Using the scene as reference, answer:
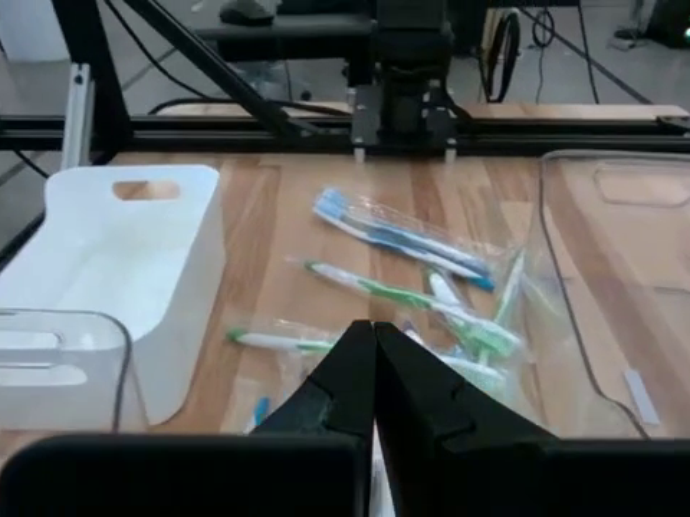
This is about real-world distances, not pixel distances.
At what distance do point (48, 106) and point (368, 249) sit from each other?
3294 mm

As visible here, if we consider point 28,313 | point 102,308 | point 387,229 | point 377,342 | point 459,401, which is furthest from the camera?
point 387,229

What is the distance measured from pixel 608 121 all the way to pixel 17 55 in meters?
4.43

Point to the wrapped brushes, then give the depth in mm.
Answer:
(421, 299), 350 mm

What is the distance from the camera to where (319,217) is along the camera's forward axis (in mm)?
459

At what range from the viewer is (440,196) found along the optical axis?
0.49m

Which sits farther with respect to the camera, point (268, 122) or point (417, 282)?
point (268, 122)

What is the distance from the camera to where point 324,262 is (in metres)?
0.40

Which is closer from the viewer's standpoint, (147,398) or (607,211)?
(147,398)

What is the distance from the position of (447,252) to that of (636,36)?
193.58 inches

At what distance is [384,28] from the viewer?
49.1 cm

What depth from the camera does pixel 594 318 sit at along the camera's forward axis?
13.76 inches

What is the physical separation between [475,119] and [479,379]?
1.372ft

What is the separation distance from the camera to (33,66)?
3557 millimetres

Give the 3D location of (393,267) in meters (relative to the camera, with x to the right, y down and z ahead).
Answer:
(0.041, 0.008, 0.397)

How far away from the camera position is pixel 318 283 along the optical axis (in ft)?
1.25

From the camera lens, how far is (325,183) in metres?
0.52

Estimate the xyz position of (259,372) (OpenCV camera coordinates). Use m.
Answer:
(-0.057, 0.076, 0.308)
